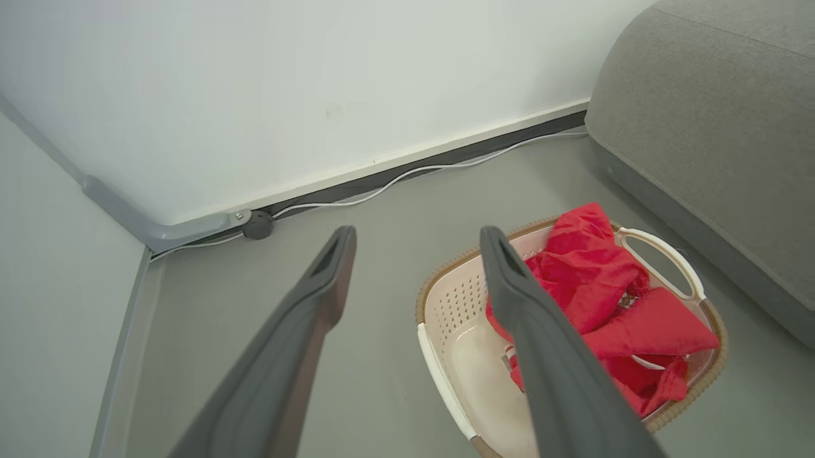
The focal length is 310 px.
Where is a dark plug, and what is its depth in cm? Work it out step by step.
Position in the image: (258, 225)
Edges: (250, 238), (268, 213)
Span in pixels = sqrt((268 - 250)^2 + (238 - 213)^2) = 31 px
Physical span: about 5.9 cm
Depth = focal length * physical span / span in pixels = 310 * 5.9 / 31 = 59.0 cm
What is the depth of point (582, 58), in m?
0.608
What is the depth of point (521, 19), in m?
0.520
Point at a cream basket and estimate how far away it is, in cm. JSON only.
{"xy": [446, 305], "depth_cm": 37.2}
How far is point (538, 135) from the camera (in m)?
0.691
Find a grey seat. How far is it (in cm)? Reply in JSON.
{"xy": [713, 140], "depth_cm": 34.9}
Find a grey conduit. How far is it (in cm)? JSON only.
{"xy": [160, 232], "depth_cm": 53.6}
